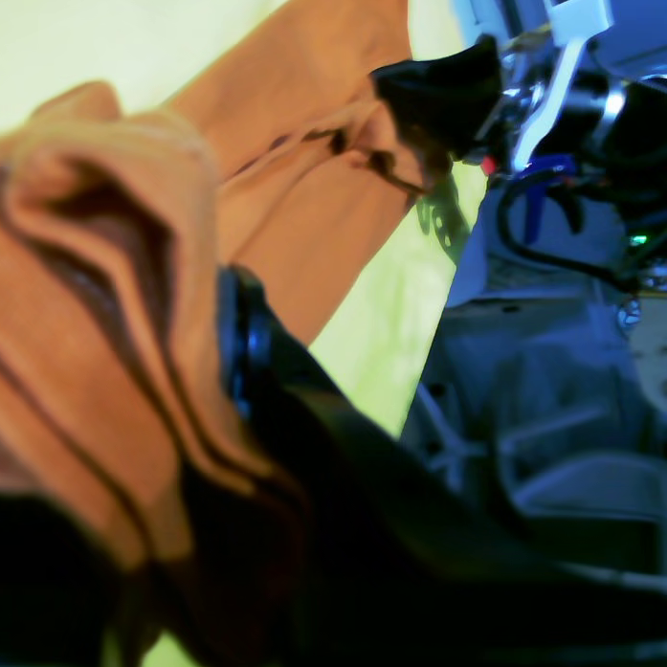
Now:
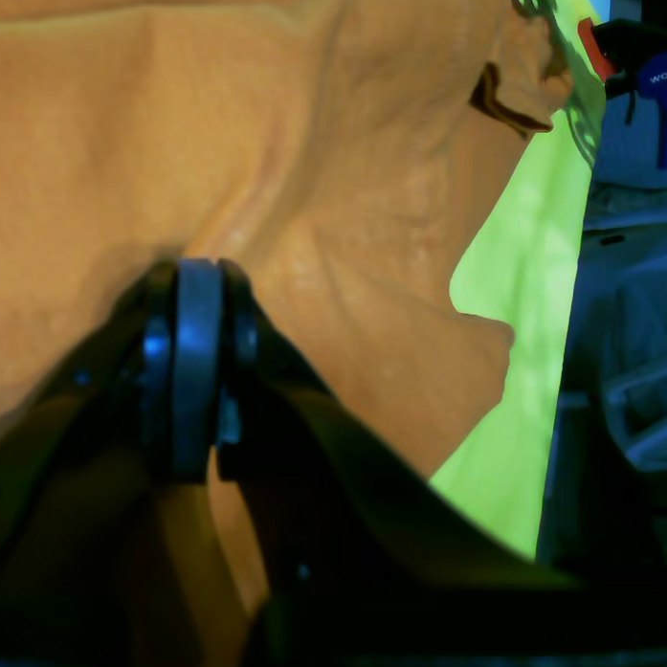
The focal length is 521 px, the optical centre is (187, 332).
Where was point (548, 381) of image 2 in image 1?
[410, 357]
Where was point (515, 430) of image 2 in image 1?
[382, 382]
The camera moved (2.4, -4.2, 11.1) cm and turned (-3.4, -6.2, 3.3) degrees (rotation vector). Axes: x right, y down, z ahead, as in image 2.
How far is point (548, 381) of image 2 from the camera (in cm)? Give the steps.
In image 1: (410, 357)
Lens distortion: small
Without the rotation = (410, 357) rotated by (3.4, 6.2, -3.3) degrees = (480, 311)
Disparity in y = 311 − 381 = -70 px
Pixels from centre = 311 − 332 = -21 px
Depth = (focal length × move down − pixels from centre × move ahead) / disparity = (521 × (-4.2) − (-21) × 11.1) / (-70) = (-2188.2 − (-233.1)) / (-70) = -1955.1 / (-70) = 27.9 cm
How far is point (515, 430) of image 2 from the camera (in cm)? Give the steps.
In image 1: (382, 382)
Lens distortion: small
Without the rotation = (382, 382) rotated by (3.4, 6.2, -3.3) degrees = (450, 339)
Disparity in y = 339 − 430 = -91 px
Pixels from centre = 339 − 332 = 7 px
Depth = (focal length × move down − pixels from centre × move ahead) / disparity = (521 × (-4.2) − 7 × 11.1) / (-91) = (-2188.2 − 77.7) / (-91) = -2265.9 / (-91) = 24.9 cm
